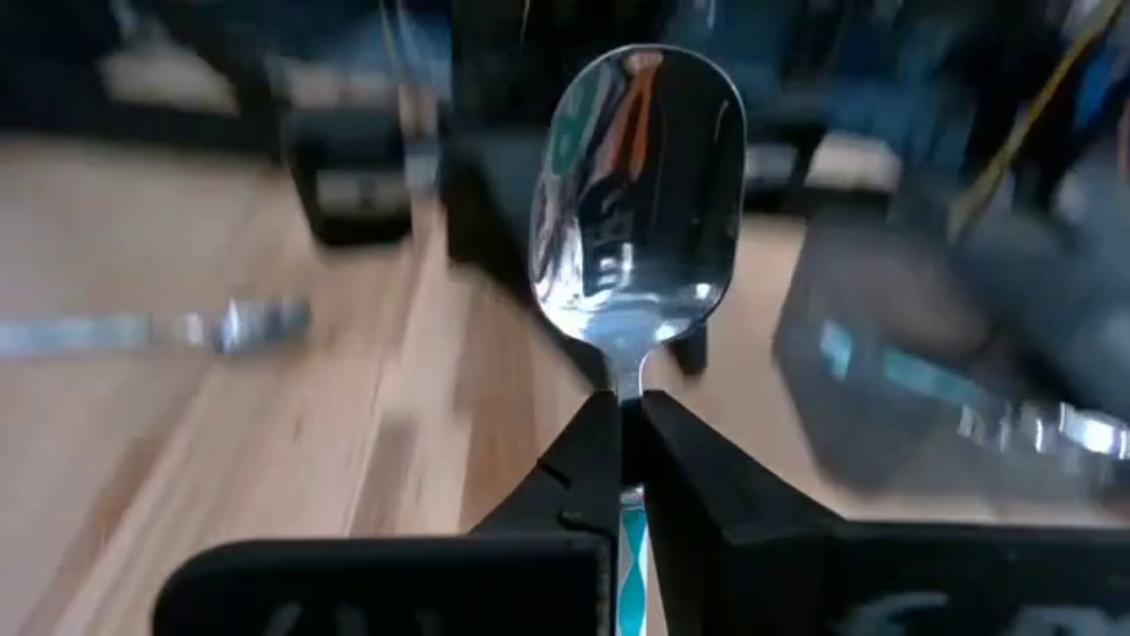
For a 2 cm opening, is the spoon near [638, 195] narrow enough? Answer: No
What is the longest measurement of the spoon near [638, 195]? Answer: 58 mm
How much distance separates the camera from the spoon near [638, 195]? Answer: 97 mm
